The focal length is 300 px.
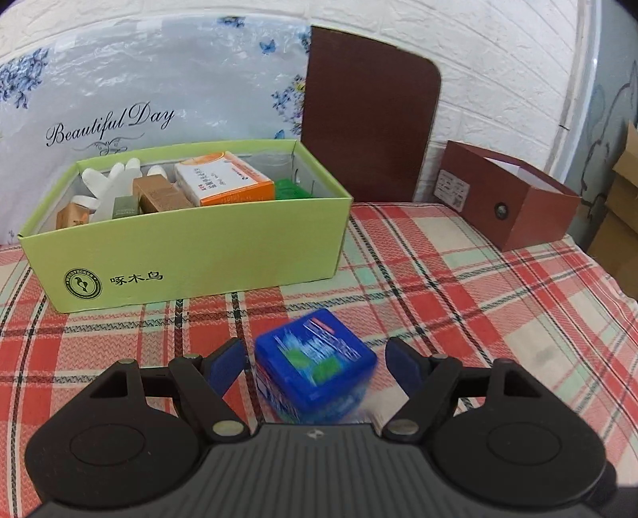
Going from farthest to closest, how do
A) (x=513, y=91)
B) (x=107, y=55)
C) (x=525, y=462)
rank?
(x=513, y=91) → (x=107, y=55) → (x=525, y=462)

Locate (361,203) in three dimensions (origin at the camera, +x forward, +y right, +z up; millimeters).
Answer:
(423, 68, 96)

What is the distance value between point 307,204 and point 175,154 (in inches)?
7.42

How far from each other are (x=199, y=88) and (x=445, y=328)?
36.0cm

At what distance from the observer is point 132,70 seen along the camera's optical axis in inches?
8.73

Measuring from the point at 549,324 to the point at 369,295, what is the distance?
24.3 cm

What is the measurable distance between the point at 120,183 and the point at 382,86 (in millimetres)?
344

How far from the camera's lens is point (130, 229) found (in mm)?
179

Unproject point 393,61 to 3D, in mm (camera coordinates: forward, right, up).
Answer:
(317, 107, 280)

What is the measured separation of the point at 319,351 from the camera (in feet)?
0.495

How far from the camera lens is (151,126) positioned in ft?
0.890

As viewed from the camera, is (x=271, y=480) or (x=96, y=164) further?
(x=96, y=164)

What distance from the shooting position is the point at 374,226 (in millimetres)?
370

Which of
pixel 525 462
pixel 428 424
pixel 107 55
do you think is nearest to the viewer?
pixel 525 462

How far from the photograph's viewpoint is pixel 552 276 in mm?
360

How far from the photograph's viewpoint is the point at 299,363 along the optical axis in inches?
5.62

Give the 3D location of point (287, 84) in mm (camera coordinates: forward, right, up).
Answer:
(299, -32, 219)

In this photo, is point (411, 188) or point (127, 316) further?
point (411, 188)

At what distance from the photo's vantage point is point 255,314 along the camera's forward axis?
24.1cm

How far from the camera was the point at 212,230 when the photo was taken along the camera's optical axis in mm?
205

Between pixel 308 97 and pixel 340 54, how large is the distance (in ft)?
0.233

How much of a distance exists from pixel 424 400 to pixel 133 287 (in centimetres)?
22.9
